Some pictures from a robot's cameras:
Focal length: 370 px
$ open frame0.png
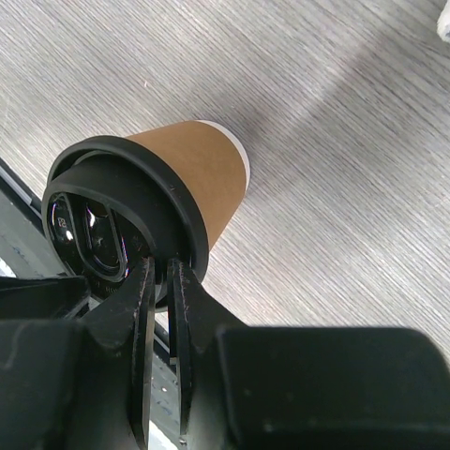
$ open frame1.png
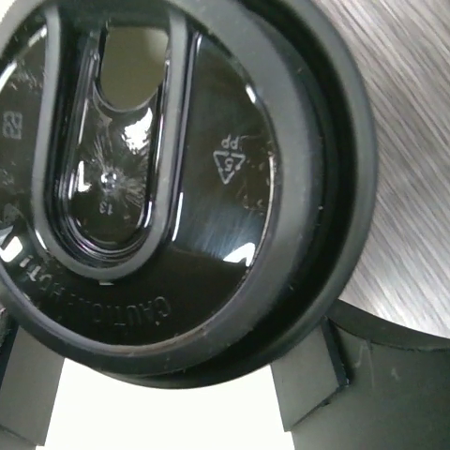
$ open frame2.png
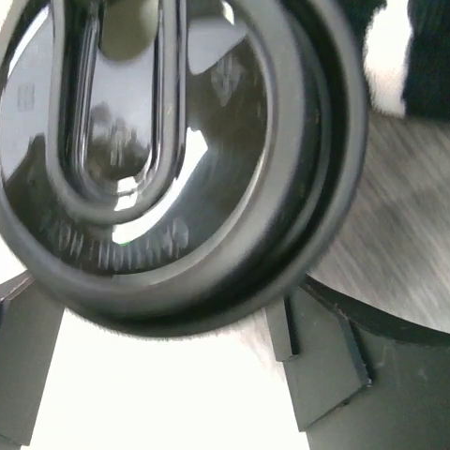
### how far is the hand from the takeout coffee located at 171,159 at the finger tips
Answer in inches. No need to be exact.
3 inches

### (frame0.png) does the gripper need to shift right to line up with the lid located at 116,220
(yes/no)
No

